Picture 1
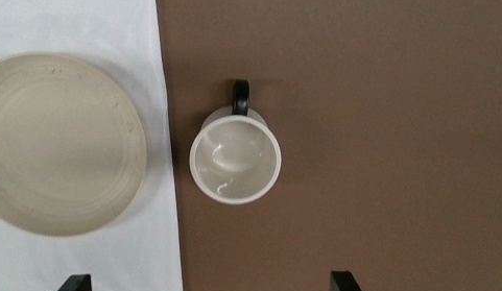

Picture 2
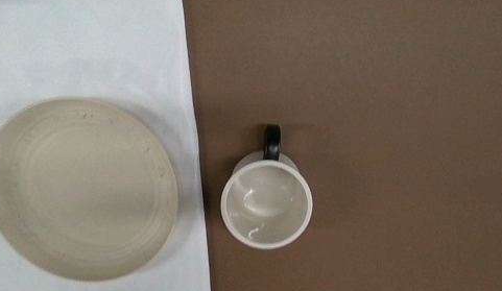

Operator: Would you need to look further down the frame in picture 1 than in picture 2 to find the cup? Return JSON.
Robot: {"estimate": "no"}
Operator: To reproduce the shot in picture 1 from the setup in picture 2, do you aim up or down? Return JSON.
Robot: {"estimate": "down"}
